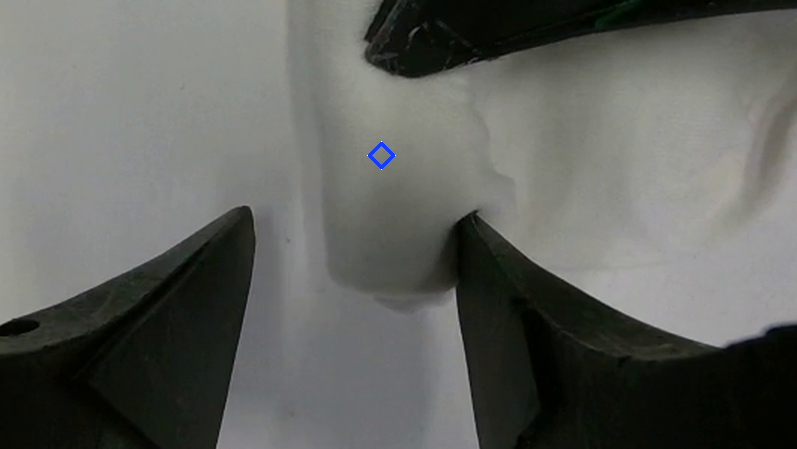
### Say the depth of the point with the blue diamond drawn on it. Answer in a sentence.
The point with the blue diamond drawn on it sits 14.4 cm from the camera.

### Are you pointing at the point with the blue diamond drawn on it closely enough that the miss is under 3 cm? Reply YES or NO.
YES

